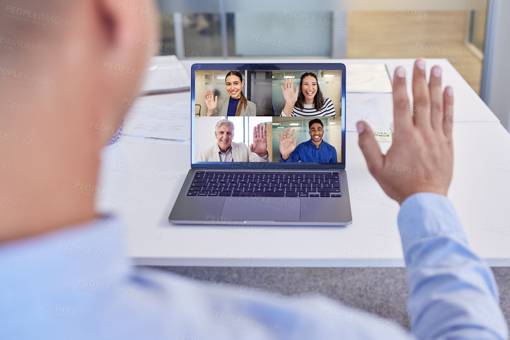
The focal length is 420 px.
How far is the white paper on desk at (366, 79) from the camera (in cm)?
157.9
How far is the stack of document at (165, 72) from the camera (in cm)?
158.1
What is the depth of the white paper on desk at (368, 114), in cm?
130.9
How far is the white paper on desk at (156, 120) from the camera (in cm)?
129.1
